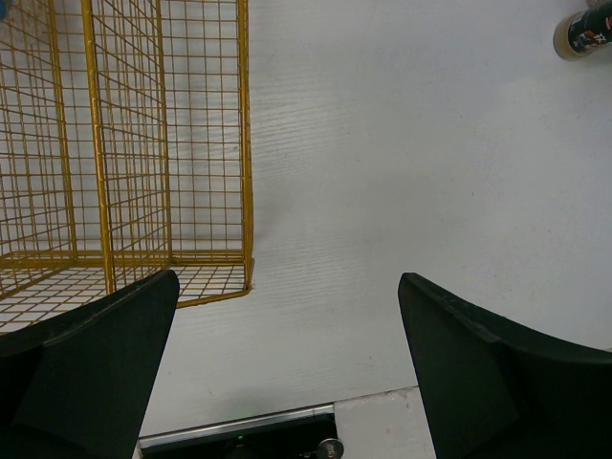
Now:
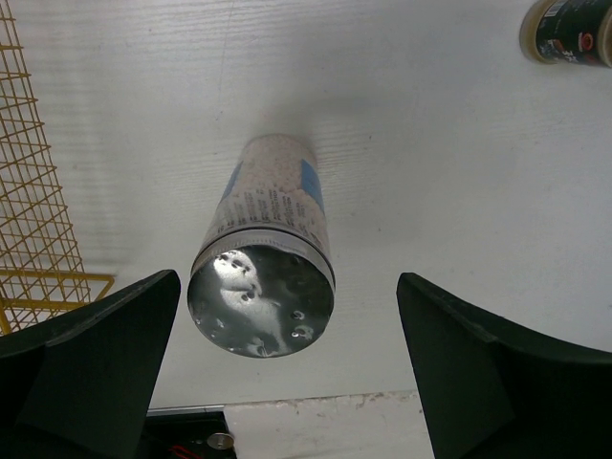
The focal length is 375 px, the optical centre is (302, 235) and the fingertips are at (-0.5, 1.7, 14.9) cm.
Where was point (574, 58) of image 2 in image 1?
[603, 38]
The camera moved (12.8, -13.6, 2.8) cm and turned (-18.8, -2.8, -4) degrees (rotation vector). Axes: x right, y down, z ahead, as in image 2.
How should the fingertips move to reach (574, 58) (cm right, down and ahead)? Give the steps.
In image 1: (603, 38)
Lens distortion: small
With the camera's turn undone = (603, 38) rotated by (18.8, 2.8, 4) degrees = (750, -144)
Shift in y = -144 - 58 = -202 px
Pixels from centre = -144 - 235 = -379 px
Depth = (focal length * move down - pixels from centre * move ahead) / shift = (375 * (-13.6) - (-379) * 2.8) / (-202) = (-5100 - (-1061.2)) / (-202) = -4038.8 / (-202) = 20.0 cm
Right of the camera ~ 14.7 cm
Down from the camera ~ -9.6 cm
From the fingertips = (right, down, depth) - fingertips = (14.7, -9.6, 20.0) - (-0.5, 1.7, 14.9) = (15.2, -11.3, 5.1) cm
Between the fingers? no
